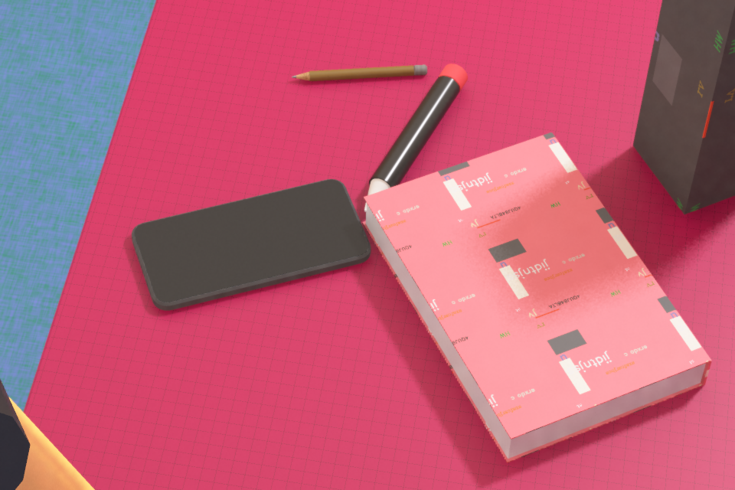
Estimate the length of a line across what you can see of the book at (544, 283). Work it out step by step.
True size ≈ 14.8 cm
Edges: (438, 348), (624, 236)
Size in the image = √((624 - 438)² + (348 - 236)²) = 217 px
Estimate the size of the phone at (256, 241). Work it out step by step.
True size ≈ 15.1 cm
Edges: (141, 270), (358, 216)
Size in the image = √((358 - 141)² + (270 - 216)²) = 224 px
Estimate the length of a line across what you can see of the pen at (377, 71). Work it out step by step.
True size ≈ 9.7 cm
Edges: (292, 77), (426, 69)
Size in the image = √((426 - 292)² + (77 - 69)²) = 134 px
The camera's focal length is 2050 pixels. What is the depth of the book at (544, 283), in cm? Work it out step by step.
Depth = focal length · true size / size in the image = 2050 · 14.8 / 217 = 139.8 cm
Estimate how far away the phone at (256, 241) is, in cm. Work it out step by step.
Depth = focal length · true size / size in the image = 2050 · 15.1 / 224 = 138.2 cm
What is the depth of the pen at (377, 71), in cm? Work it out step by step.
Depth = focal length · true size / size in the image = 2050 · 9.7 / 134 = 148.4 cm
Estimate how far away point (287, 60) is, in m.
1.490
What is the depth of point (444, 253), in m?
1.348
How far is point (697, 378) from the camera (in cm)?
131.6
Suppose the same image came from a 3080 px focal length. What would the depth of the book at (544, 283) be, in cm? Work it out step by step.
Depth = focal length · true size / size in the image = 3080 · 14.8 / 217 = 210.1 cm
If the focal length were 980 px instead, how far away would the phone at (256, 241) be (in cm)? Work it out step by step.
Depth = focal length · true size / size in the image = 980 · 15.1 / 224 = 66.1 cm
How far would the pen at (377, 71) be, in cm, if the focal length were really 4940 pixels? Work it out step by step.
Depth = focal length · true size / size in the image = 4940 · 9.7 / 134 = 357.6 cm
